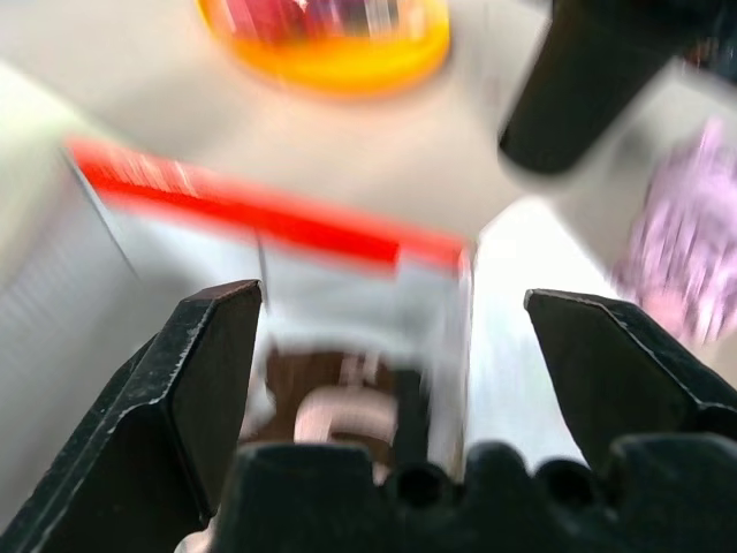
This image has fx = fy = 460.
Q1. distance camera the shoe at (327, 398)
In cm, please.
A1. 19.9 centimetres

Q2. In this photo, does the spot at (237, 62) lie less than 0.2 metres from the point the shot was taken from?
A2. No

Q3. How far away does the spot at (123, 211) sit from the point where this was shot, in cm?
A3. 18.0 centimetres

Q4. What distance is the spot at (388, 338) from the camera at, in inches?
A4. 8.5 inches

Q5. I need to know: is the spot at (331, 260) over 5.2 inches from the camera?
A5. Yes

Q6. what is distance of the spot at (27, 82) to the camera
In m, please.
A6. 0.289 metres

